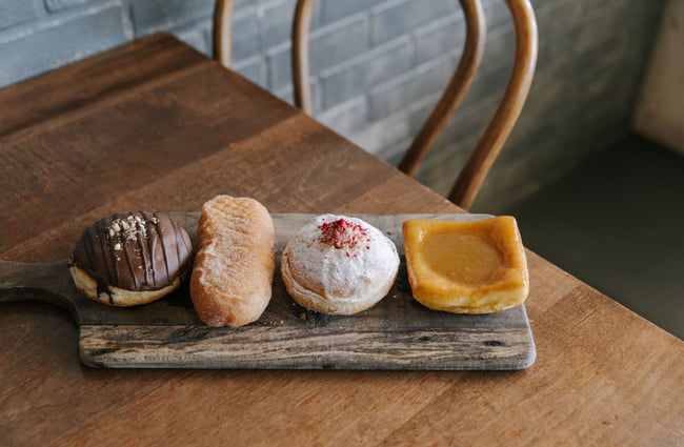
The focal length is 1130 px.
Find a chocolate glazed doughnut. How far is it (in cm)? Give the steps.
Position in the image: (131, 258)
Opposite edges: (71, 272), (190, 244)
Apparent span = sqrt((190 - 71)**2 + (272 - 244)**2) = 122 px
Real span ~ 9.6 cm
Depth = focal length * real span / apparent span = 1130 * 9.6 / 122 = 88.9 cm
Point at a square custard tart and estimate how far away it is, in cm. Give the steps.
Position in the image: (466, 264)
Opposite edges: (406, 255), (527, 273)
Apparent span = sqrt((527 - 406)**2 + (273 - 255)**2) = 122 px
Real span ~ 9.8 cm
Depth = focal length * real span / apparent span = 1130 * 9.8 / 122 = 90.8 cm
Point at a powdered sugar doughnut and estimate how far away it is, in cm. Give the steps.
Position in the image: (339, 265)
Opposite edges: (281, 267), (398, 262)
Apparent span = sqrt((398 - 281)**2 + (267 - 262)**2) = 117 px
Real span ~ 9.2 cm
Depth = focal length * real span / apparent span = 1130 * 9.2 / 117 = 88.9 cm
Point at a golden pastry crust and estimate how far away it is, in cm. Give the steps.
Position in the image: (233, 262)
Opposite edges: (227, 325), (239, 198)
Apparent span = sqrt((239 - 227)**2 + (325 - 198)**2) = 128 px
Real span ~ 10.1 cm
Depth = focal length * real span / apparent span = 1130 * 10.1 / 128 = 89.2 cm
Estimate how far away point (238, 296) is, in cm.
86.5
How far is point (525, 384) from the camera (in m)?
0.859
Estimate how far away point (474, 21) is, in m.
1.162
